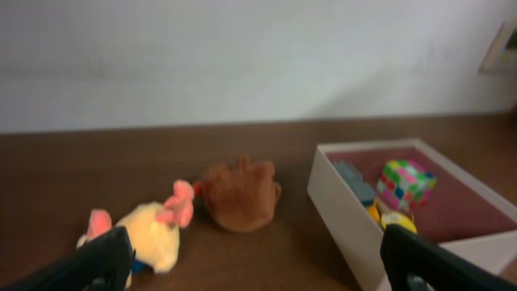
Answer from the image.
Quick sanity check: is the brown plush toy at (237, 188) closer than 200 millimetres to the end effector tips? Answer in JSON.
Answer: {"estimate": false}
